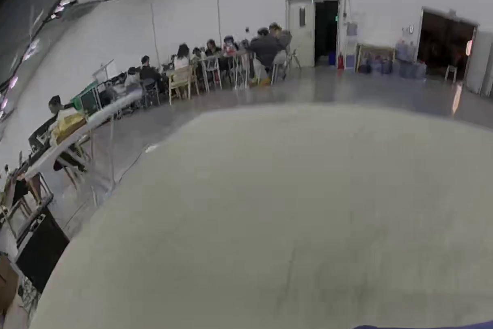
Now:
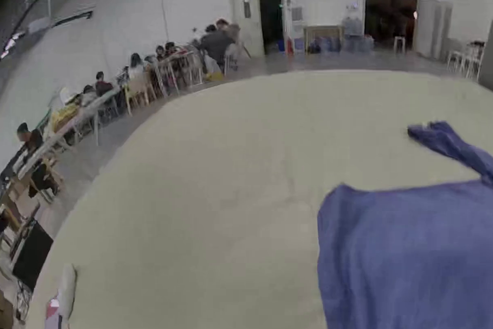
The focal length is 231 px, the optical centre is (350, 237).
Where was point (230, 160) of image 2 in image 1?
[239, 264]
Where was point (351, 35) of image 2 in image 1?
[404, 60]
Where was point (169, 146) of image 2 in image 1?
[174, 197]
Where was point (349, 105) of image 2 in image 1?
[406, 183]
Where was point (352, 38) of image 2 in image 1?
[405, 63]
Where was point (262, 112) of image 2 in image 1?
[295, 171]
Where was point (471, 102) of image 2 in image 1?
out of view
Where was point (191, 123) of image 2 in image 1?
[208, 162]
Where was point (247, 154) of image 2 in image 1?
[263, 259]
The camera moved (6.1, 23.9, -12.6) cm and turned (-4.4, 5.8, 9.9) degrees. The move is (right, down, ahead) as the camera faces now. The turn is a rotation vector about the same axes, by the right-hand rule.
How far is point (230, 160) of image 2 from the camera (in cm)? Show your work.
In image 1: (239, 264)
Lens distortion: too large to triangulate
Depth ≈ 48.7 cm
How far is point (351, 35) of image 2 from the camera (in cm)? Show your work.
In image 1: (404, 60)
Lens distortion: too large to triangulate
Depth ≈ 431.7 cm
